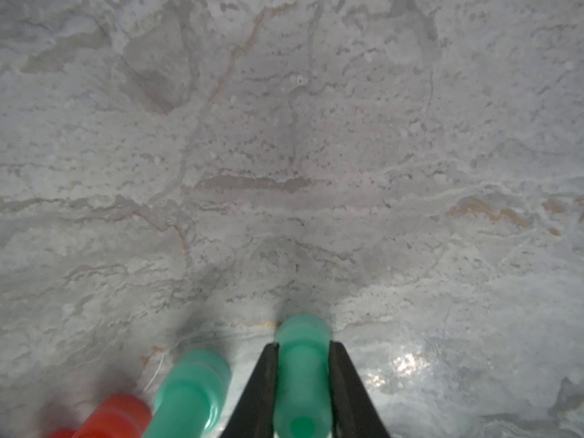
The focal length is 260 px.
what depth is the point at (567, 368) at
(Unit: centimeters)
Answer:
11.0 cm
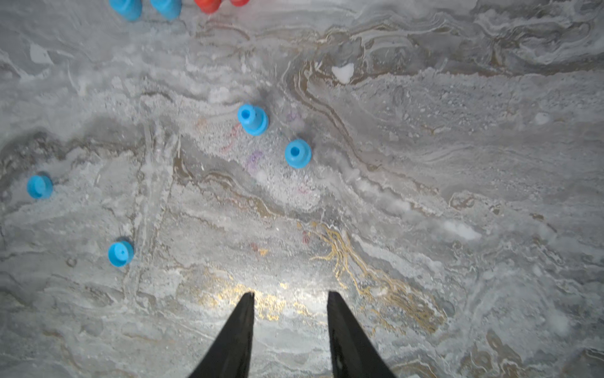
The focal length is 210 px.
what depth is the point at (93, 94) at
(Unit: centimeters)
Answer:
24.4 cm
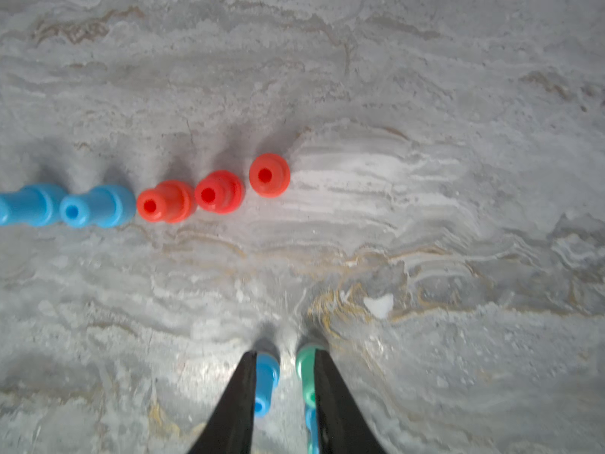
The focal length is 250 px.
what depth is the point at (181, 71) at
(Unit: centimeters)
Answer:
16.0 cm
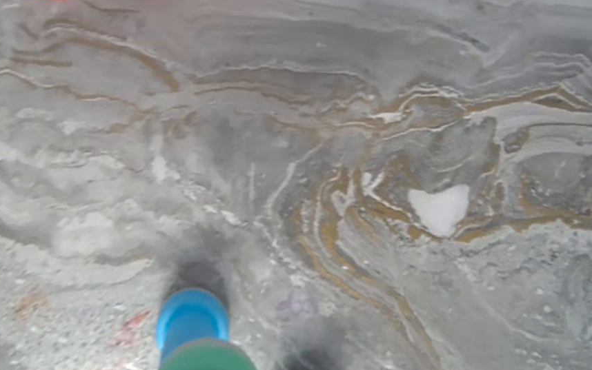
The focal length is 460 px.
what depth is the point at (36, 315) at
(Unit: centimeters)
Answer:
16.7 cm
